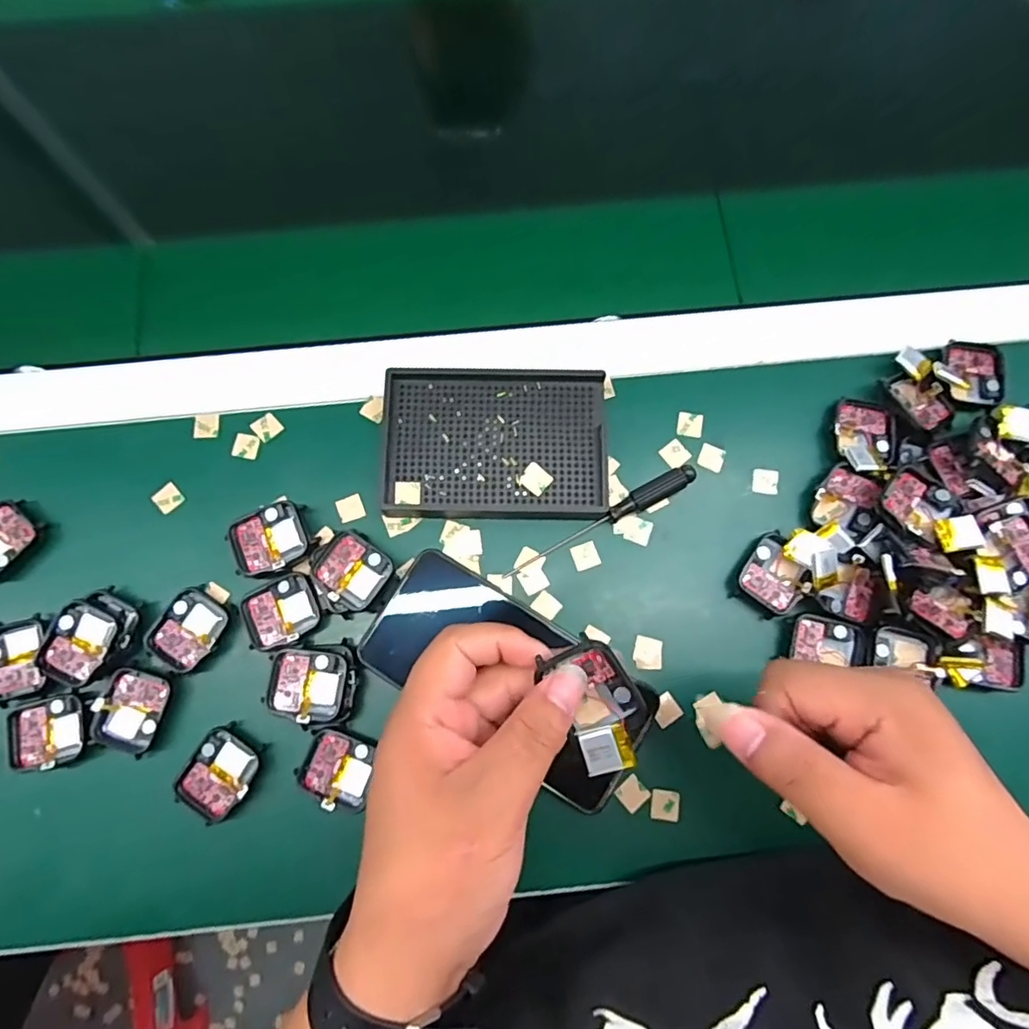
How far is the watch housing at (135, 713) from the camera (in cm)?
32.3
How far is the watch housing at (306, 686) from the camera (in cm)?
32.1
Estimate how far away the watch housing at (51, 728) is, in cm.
32.1
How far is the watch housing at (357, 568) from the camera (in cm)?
33.6
